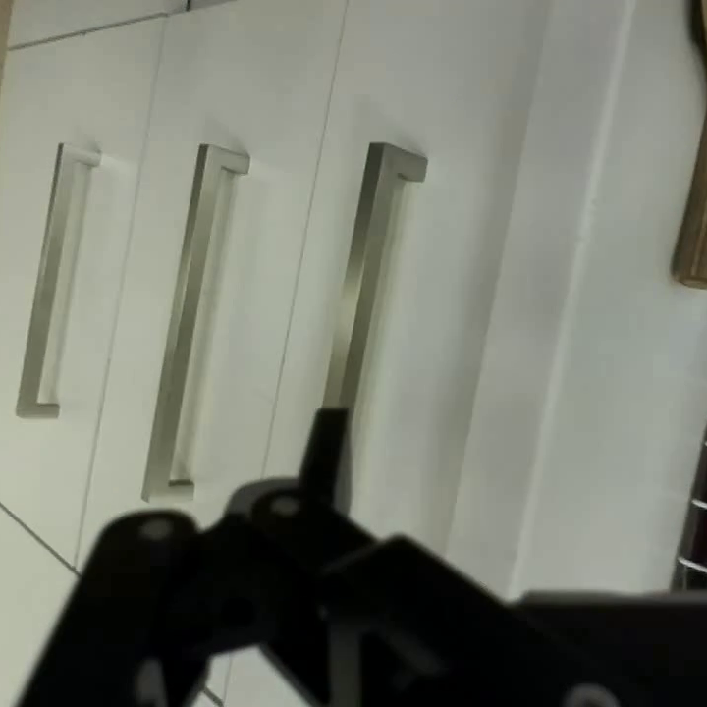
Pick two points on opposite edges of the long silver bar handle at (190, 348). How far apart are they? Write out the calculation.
Physical size ≈ 24.0 cm
Edge pixels: (165, 495), (225, 149)
Size in the image = √((225 − 165)² + (495 − 149)²) = 351 px
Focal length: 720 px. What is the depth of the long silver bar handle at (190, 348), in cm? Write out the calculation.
Depth = focal length × physical size / size in the image = 720 × 24.0 / 351 = 49.2 cm
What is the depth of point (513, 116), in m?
0.346
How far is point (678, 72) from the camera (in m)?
0.323
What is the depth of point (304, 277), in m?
0.442
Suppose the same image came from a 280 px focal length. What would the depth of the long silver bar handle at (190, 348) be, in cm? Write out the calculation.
Depth = focal length × physical size / size in the image = 280 × 24.0 / 351 = 19.1 cm
